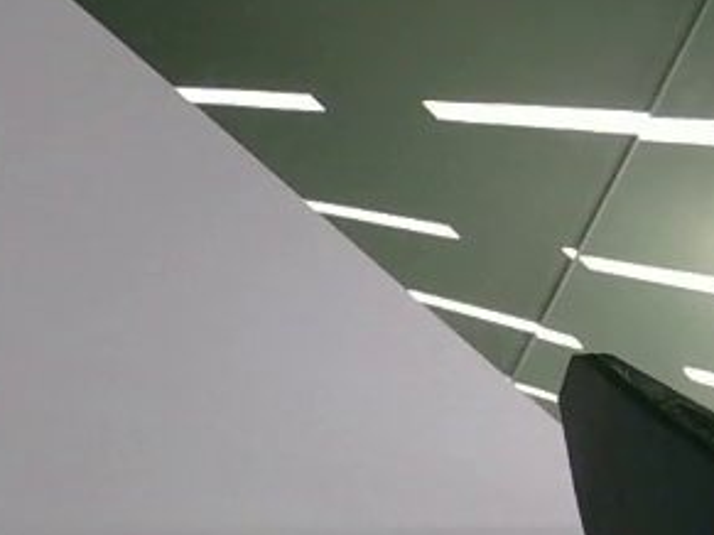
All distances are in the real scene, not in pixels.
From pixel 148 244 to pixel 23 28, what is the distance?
0.496 ft

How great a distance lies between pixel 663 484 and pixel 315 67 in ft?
3.245

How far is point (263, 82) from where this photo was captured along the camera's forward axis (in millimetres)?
1037

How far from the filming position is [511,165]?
1.247m

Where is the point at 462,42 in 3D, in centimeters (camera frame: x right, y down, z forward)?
(11.4, -25.1, 119.1)

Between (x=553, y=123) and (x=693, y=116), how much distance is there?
258 mm

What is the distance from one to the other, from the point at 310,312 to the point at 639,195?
0.749m

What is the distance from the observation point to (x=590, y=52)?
1.319 m

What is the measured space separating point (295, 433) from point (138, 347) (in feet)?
0.468

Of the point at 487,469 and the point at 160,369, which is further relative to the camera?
the point at 487,469

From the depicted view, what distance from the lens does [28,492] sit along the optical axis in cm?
60.7

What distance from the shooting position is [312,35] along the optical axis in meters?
1.069

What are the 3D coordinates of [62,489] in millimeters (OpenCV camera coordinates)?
(-177, 133, 622)

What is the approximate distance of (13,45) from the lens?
0.595m

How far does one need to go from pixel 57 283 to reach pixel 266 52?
484mm

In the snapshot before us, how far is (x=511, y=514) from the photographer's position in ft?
2.930

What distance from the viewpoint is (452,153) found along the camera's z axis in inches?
46.87

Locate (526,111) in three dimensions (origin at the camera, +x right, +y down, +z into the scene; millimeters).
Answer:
(195, -183, 1257)

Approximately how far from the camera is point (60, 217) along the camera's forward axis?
0.616 metres

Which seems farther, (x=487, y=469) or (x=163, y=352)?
(x=487, y=469)
